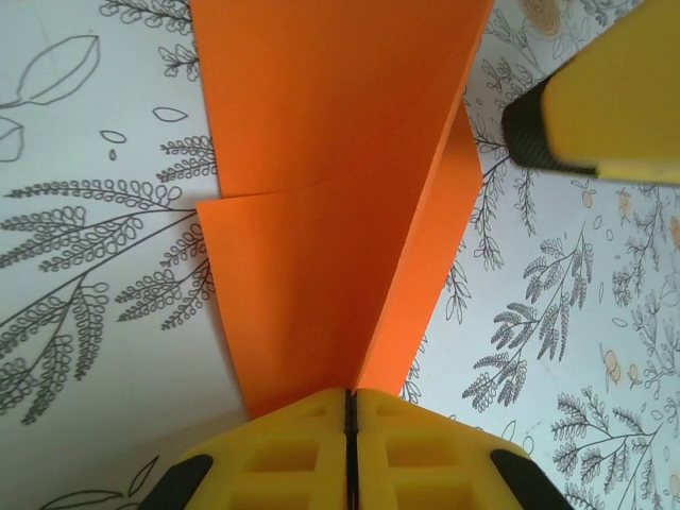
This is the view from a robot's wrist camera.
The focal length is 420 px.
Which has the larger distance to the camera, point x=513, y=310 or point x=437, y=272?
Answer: I think point x=513, y=310.
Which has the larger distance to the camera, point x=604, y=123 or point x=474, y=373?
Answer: I think point x=474, y=373.
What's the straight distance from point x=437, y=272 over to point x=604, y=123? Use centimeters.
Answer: I'd say 6.6 centimetres.
